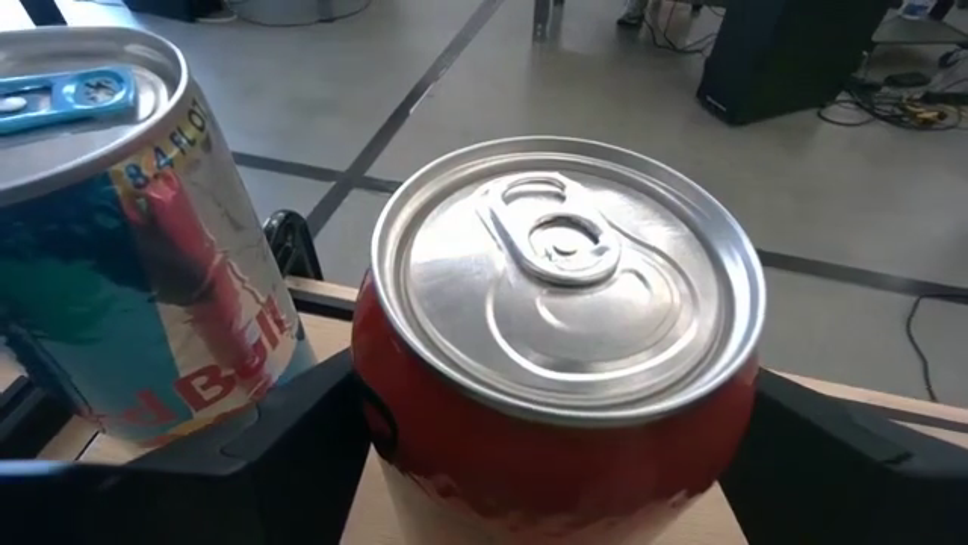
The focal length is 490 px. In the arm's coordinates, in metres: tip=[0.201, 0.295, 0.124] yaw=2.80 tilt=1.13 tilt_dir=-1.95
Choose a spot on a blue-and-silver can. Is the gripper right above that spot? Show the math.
Blue-and-silver can: pixel (136, 241)
Where the gripper would land: (533, 363)
Offset right in the image ≈ -0.069 m
Offset up in the image ≈ -0.005 m (measured in the arm's xy plane; from this camera angle, the point appears above the landing spot)
Image right, in the arm's axes = (cos(yaw), sin(yaw)) = (cos(2.80), sin(2.80)) = (-0.942, 0.335)
Image up, in the arm's axes = (-sin(yaw), cos(yaw)) = (-0.335, -0.942)
Move = offset right × image right + offset up × image up = -0.069 × (-0.942, 0.335) + (-0.005) × (-0.335, -0.942) = (0.067, -0.018) m
Target = tip + move = (0.201, 0.295) + (0.067, -0.018) = (0.268, 0.277) m
Length of the move = √(0.067² + (-0.018)²) = 0.069 m
Lined up (within 0.02 m)? 0.069 ≥ 0.02, so no
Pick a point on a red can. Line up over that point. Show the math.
Red can: pixel (560, 303)
Where the gripper would land: (533, 363)
Offset right in the image ≈ -0.003 m
Offset up in the image ≈ -0.017 m (measured in the arm's xy plane; from this camera angle, the point appears above the landing spot)
Image right, in the arm's axes = (cos(yaw), sin(yaw)) = (cos(2.80), sin(2.80)) = (-0.942, 0.335)
Image up, in the arm's axes = (-sin(yaw), cos(yaw)) = (-0.335, -0.942)
Move = offset right × image right + offset up × image up = -0.003 × (-0.942, 0.335) + (-0.017) × (-0.335, -0.942) = (0.009, 0.015) m
Target = tip + move = (0.201, 0.295) + (0.009, 0.015) = (0.210, 0.310) m
Length of the move = √(0.009² + 0.015²) = 0.017 m
Lined up already (within 0.02 m)? 0.017 < 0.02, so yes
